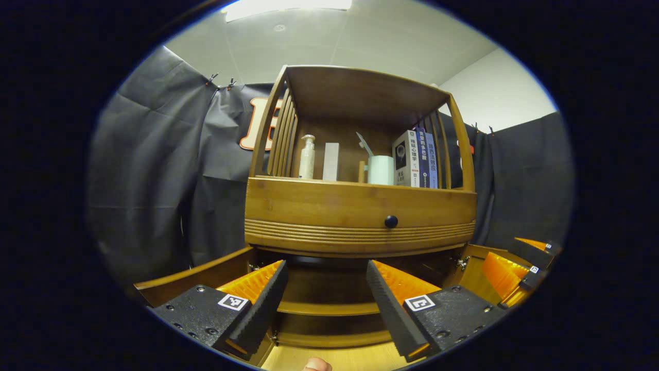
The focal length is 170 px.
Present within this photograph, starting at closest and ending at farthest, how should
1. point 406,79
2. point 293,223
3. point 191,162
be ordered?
point 293,223, point 406,79, point 191,162

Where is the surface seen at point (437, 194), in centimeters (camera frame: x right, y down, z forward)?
(23.1, 1.8, 29.2)

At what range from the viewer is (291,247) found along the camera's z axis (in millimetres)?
271

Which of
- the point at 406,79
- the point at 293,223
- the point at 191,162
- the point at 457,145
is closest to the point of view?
the point at 293,223

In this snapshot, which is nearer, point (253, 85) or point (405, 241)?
point (405, 241)

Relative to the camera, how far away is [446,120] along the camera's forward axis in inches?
27.66

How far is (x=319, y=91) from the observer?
0.519 meters

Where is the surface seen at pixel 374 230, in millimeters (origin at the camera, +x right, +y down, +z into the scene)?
(84, 88, 280)

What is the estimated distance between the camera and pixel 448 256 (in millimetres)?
353

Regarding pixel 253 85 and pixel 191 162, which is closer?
pixel 191 162

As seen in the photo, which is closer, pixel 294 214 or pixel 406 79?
pixel 294 214

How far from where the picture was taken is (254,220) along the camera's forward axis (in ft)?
0.898

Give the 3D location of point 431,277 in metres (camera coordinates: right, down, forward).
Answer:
(0.345, 0.344, 0.393)

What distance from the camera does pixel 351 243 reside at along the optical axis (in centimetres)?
27.6

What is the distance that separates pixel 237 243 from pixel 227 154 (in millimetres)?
458

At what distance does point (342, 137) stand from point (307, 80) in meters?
0.328

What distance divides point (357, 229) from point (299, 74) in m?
0.552

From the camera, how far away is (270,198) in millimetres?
281

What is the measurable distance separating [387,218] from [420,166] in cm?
32.5

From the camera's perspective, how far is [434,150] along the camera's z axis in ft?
1.608

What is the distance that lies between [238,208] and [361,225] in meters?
0.572

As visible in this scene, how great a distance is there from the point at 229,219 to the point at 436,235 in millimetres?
737

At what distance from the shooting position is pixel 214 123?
620mm
